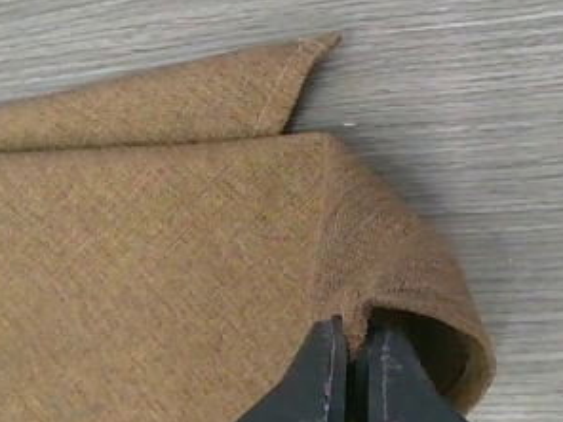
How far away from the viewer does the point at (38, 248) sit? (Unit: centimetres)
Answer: 32 centimetres
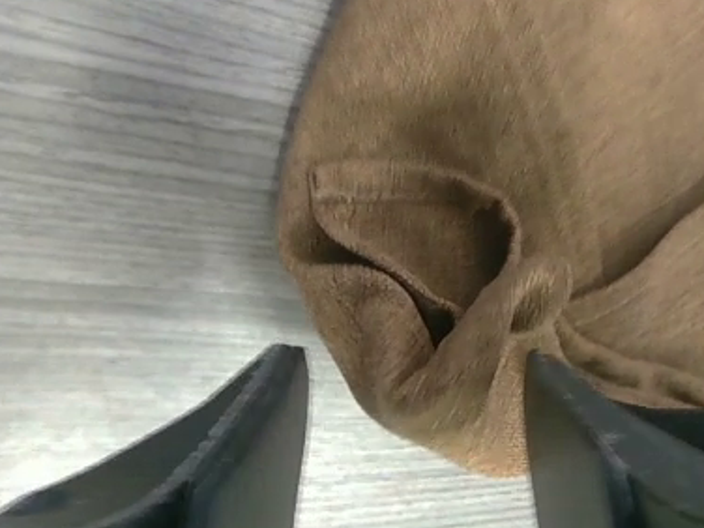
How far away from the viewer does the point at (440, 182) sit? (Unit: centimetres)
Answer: 18 centimetres
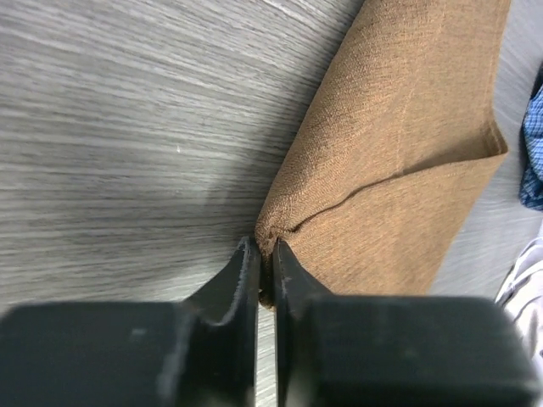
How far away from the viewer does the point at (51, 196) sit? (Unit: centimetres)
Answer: 11 centimetres
